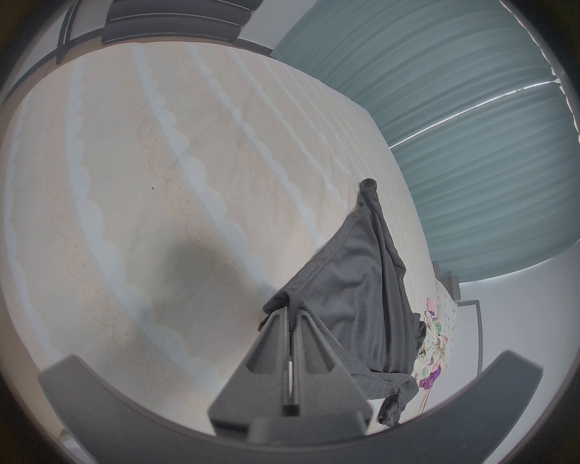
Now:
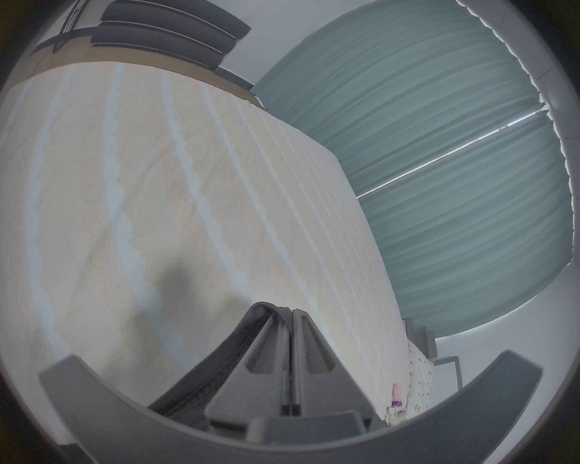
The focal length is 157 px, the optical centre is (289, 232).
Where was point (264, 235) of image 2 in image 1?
[361, 162]
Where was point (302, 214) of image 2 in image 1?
[368, 155]
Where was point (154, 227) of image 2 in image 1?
[337, 152]
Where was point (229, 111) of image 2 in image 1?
[318, 91]
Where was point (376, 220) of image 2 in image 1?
[405, 169]
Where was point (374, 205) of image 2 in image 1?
[403, 155]
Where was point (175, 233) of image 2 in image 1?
[342, 155]
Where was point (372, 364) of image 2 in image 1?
[413, 259]
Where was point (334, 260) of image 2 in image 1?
[386, 185]
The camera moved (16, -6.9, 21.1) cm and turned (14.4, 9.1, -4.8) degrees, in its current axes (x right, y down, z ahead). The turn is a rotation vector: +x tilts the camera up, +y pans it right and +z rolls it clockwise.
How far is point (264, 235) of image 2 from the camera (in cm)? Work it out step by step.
In image 1: (361, 162)
Lens distortion: too large to triangulate
Estimated depth ≈ 19.3 cm
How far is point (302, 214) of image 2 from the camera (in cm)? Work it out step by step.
In image 1: (368, 155)
Lens distortion: too large to triangulate
Estimated depth ≈ 29.0 cm
